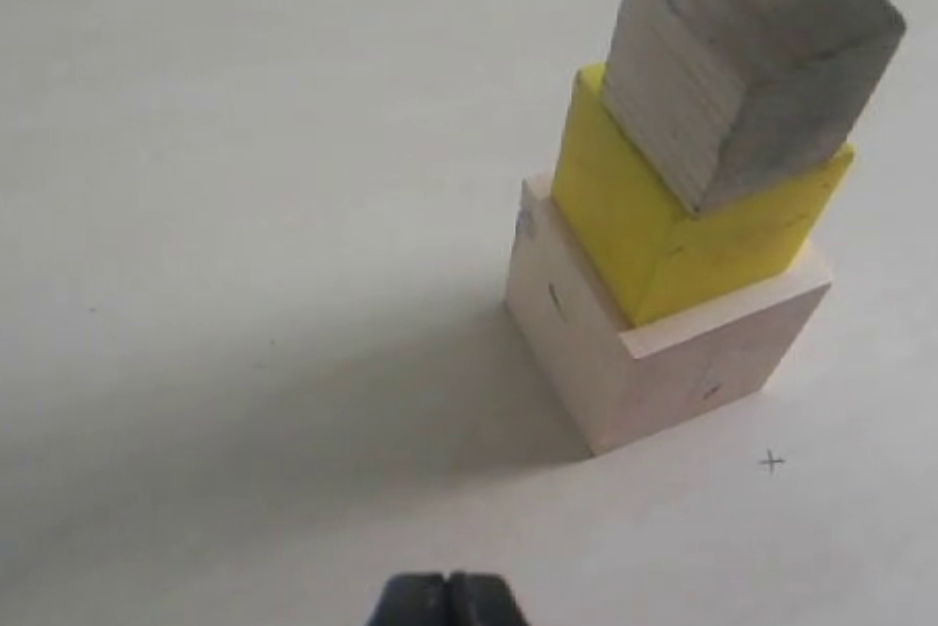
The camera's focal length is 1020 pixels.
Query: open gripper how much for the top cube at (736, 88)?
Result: Roughly 0.067 m.
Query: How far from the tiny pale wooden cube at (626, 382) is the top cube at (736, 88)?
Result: Roughly 0.122 m.
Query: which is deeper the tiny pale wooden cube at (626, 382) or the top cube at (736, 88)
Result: The tiny pale wooden cube.
